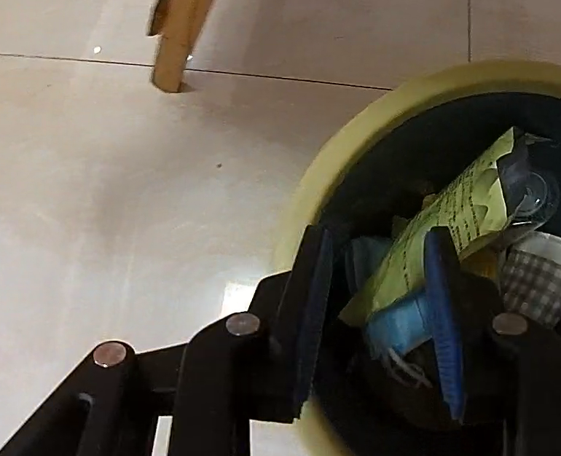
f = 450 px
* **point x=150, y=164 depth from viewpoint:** 50 cm.
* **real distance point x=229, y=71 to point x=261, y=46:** 5 cm.
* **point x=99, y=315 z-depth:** 48 cm.
